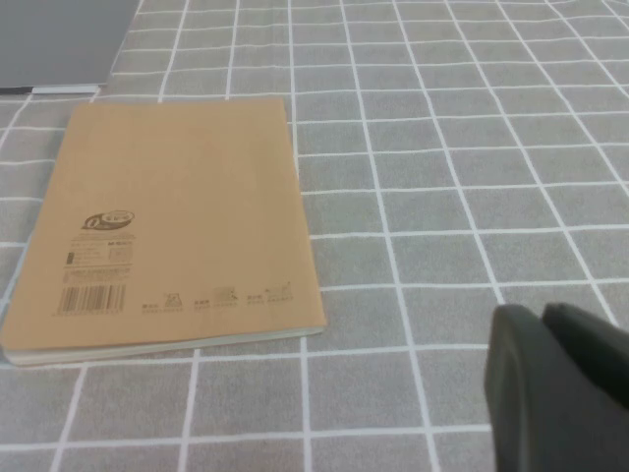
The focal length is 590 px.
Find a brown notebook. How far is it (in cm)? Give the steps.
Location: (177, 216)
Edges: (31, 237), (303, 207)
Span in the image = sqrt((303 - 31)^2 + (237 - 207)^2) = 274 px
Physical span: about 15.4 cm
Distance = focal length * physical span / span in the image = 590 * 15.4 / 274 = 33.2 cm
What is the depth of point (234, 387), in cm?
26.7
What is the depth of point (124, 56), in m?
0.510
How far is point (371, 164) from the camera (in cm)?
39.2
